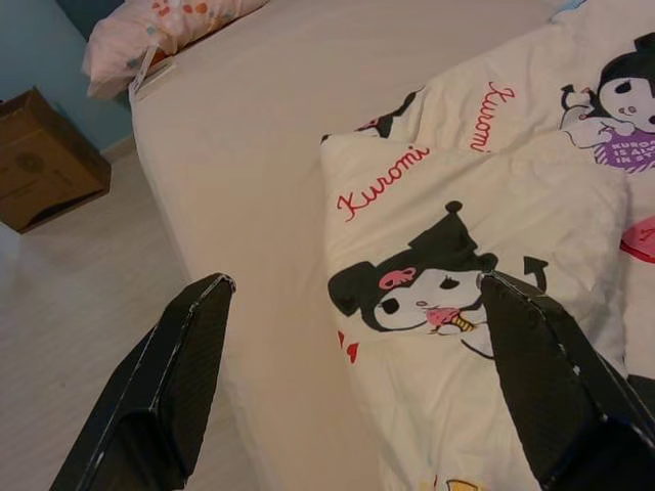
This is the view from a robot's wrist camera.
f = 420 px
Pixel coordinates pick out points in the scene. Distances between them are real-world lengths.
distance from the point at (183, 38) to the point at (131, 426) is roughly 1485 millimeters
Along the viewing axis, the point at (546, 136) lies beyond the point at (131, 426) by 557 millimeters.
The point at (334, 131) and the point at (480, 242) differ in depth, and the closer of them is the point at (480, 242).
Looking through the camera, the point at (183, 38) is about 1297 millimeters away.
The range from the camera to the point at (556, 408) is 76 millimeters.
